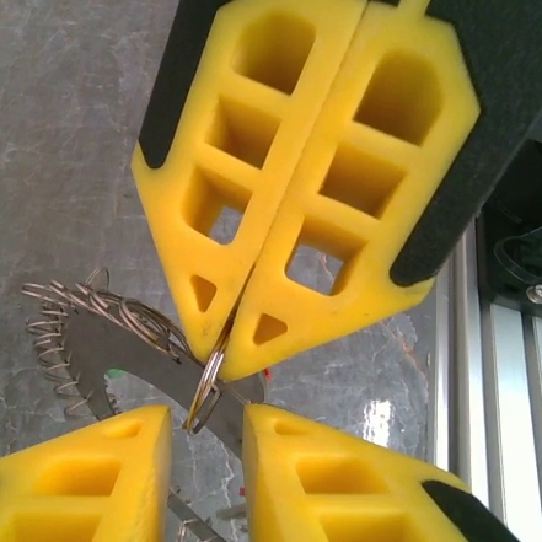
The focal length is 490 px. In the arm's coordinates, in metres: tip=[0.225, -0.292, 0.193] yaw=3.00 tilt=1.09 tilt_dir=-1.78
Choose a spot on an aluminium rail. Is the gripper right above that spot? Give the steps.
Aluminium rail: pixel (538, 358)
Spot straight below the gripper: (163, 532)
Gap right in the image ~ 0.245 m
Gap up in the image ~ 0.104 m
Image right, in the arm's axes = (cos(yaw), sin(yaw)) = (cos(3.00), sin(3.00)) = (-0.990, 0.141)
Image up, in the arm's axes = (-sin(yaw), cos(yaw)) = (-0.141, -0.990)
Move = gap right * image right + gap up * image up = 0.245 * (-0.990, 0.141) + 0.104 * (-0.141, -0.990) = (-0.257, -0.068) m
Target = tip + move = (0.225, -0.292) + (-0.257, -0.068) = (-0.032, -0.360) m
Length of the move = sqrt((-0.257)**2 + (-0.068)**2) = 0.266 m
Lined up (within 0.02 m)? 0.266 >= 0.02, so no
